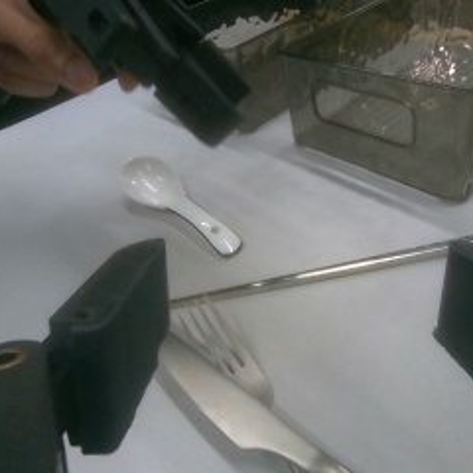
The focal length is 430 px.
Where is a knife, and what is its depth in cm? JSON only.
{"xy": [249, 424], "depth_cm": 17.9}
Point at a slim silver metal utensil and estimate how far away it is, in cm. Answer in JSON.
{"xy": [430, 251], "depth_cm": 24.7}
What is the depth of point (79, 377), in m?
0.068
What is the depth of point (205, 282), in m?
0.261
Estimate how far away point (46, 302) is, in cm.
27.3
